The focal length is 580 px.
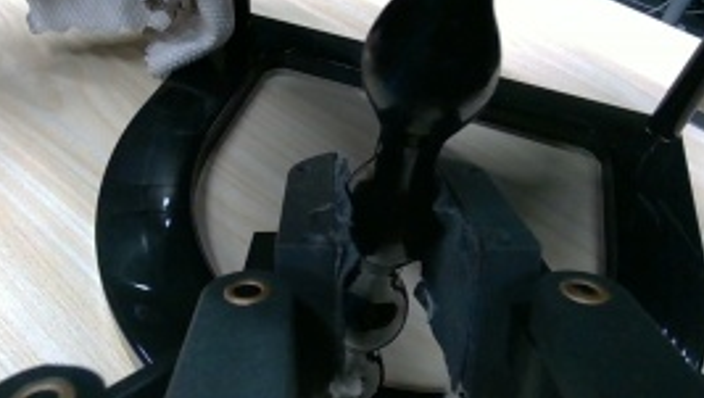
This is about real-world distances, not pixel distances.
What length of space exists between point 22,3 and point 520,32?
1.062 ft

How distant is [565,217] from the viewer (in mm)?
281

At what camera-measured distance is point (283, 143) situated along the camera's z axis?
28.9 centimetres

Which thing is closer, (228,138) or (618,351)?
(618,351)

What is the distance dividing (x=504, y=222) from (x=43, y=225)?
0.719 feet

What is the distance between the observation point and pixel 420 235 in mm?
98

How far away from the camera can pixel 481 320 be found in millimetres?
80

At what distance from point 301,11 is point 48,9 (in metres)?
0.154

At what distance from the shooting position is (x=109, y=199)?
24.4cm

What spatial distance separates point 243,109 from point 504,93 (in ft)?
0.486

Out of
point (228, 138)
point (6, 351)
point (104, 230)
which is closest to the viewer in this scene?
point (6, 351)

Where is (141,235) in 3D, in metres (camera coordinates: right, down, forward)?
(-0.086, 0.015, 0.233)

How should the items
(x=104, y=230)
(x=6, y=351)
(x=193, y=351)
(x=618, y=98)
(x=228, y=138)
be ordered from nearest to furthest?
(x=193, y=351), (x=6, y=351), (x=104, y=230), (x=228, y=138), (x=618, y=98)

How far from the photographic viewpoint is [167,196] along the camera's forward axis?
24.6 centimetres

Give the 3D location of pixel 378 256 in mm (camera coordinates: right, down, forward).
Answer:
(4, 10, 100)

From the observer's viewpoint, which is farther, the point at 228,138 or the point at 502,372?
the point at 228,138

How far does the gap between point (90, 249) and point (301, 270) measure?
187 mm

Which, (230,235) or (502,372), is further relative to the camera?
(230,235)

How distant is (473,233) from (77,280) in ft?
0.634

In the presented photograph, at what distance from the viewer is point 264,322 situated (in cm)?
6.7

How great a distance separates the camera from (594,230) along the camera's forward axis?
0.910 feet

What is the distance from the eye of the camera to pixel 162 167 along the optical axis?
0.256 metres

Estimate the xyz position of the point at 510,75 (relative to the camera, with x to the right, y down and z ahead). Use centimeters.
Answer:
(9.8, -7.7, 35.4)
